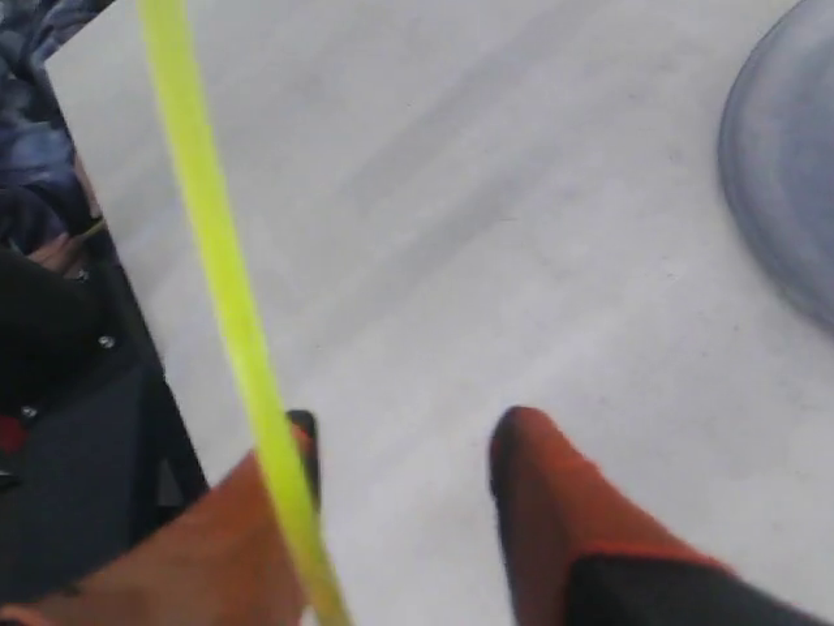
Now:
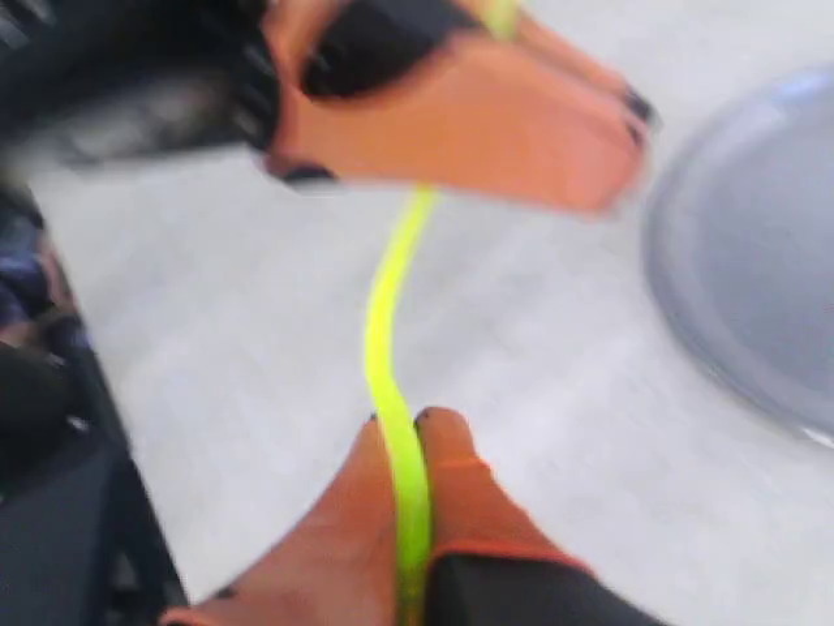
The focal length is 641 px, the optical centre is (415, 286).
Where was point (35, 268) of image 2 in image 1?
[74, 182]
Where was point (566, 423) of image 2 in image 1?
[618, 348]
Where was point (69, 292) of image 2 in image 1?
[99, 205]
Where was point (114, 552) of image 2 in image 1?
[149, 466]
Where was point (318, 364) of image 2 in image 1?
[349, 281]
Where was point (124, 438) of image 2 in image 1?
[155, 354]
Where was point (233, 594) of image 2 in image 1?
on the gripper
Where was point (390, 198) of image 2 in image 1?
[427, 100]
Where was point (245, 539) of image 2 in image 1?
hidden
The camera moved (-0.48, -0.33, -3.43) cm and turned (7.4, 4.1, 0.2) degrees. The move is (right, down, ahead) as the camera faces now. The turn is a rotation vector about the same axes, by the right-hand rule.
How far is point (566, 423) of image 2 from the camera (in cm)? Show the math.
Match in image 1: (618, 348)
Lens distortion: small
Corrected for the turn = (618, 348) rotated by (-7.4, -4.1, -0.2) degrees = (573, 430)
Disparity in x = 573 - 566 = 7 px, too small to triangulate
Estimated depth ~ 34.3 cm
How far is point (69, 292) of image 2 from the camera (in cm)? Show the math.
Match in image 1: (99, 205)
Lens distortion: small
Corrected for the turn = (99, 205) rotated by (-7.4, -4.1, -0.2) degrees = (42, 288)
Disparity in x = 42 - 69 = -27 px
Pixels from centre = 42 - 415 = -373 px
Depth = (focal length * move right - pixels from centre * move ahead) / disparity = (641 * (-0.48) - (-373) * (-3.43)) / (-27) = (-307.68 - 1279.39) / (-27) = -1587.07 / (-27) = 58.8 cm
